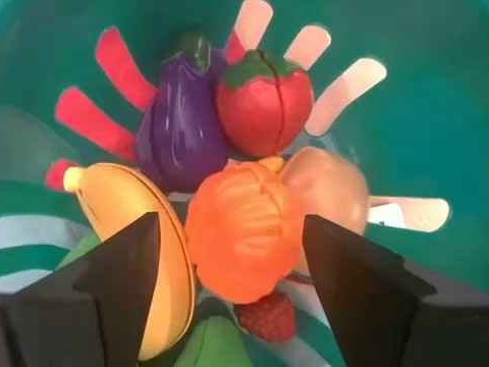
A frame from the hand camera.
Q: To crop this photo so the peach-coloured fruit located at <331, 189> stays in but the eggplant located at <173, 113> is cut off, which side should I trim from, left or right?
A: Left
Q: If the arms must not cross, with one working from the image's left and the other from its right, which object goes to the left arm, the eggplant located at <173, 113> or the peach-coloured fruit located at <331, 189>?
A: The eggplant
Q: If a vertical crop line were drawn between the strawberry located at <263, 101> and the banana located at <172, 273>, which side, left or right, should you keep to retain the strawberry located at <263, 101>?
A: Right
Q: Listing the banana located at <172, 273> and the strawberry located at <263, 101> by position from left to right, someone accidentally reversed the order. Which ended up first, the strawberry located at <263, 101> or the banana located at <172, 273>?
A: The strawberry
